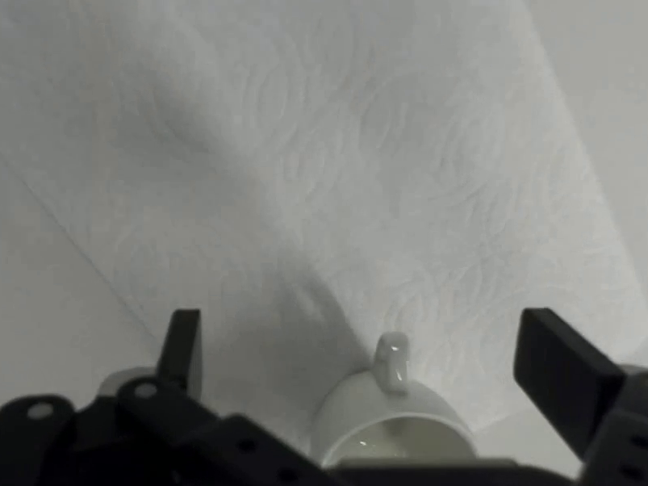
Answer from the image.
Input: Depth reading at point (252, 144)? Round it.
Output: 21 cm.
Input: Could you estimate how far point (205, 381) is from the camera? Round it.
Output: 25 cm.
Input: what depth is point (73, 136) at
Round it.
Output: 20 cm.
